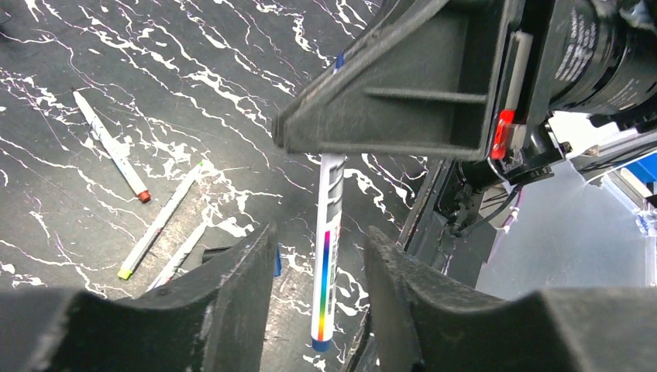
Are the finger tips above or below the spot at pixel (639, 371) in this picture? Above
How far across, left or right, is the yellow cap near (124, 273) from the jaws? 17.3 centimetres left
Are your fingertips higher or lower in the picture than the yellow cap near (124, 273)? Higher
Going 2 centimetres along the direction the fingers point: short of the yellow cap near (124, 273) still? Yes
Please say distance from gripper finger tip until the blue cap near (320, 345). 5.7 centimetres
